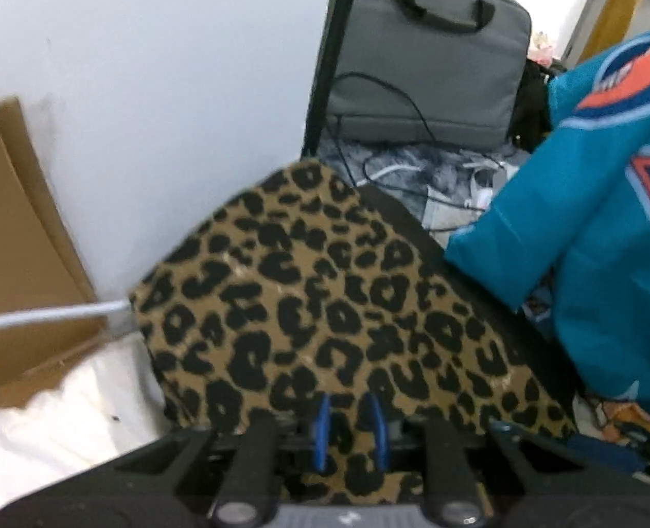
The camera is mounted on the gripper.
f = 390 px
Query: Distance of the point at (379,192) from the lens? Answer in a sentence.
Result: Its depth is about 0.365 meters.
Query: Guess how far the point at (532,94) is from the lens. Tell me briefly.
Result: About 0.681 meters from the camera.
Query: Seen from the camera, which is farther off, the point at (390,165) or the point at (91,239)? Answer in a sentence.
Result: I'd go with the point at (390,165).
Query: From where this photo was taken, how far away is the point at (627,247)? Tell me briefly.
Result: Approximately 0.208 meters.
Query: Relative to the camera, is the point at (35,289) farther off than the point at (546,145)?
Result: no
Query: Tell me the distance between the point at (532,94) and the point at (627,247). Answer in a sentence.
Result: They're about 0.638 meters apart.
